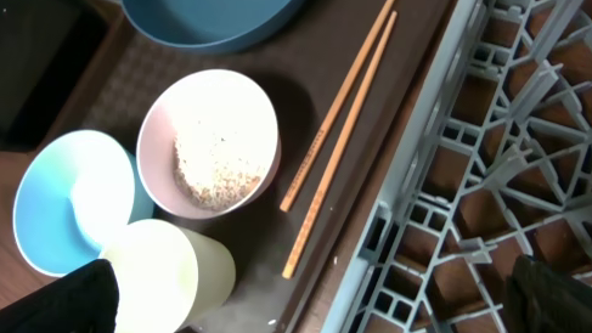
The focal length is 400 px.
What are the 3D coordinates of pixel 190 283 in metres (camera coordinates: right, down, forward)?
(-0.064, 0.071, 0.245)

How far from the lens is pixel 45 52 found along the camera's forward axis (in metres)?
0.442

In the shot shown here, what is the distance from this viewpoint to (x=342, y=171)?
0.319m

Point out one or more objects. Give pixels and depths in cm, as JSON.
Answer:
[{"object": "light blue bowl", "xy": [66, 198], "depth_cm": 37.6}, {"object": "white cup", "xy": [169, 283], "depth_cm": 25.0}]

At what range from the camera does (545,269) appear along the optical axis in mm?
84

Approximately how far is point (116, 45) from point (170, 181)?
18.5 centimetres

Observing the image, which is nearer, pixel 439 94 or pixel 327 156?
pixel 439 94

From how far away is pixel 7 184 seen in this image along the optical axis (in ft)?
1.368

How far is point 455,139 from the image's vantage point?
11.77 inches

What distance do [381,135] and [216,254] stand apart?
15.6 centimetres

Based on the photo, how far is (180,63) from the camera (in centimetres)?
39.0

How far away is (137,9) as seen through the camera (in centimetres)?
36.7

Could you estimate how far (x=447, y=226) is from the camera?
0.277 meters

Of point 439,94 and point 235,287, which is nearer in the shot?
point 439,94

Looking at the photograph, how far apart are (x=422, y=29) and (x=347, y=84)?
79 mm

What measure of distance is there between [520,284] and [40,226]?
38.1cm

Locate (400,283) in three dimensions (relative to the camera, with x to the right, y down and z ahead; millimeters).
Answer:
(76, 85, 288)

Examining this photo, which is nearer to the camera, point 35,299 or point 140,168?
point 35,299
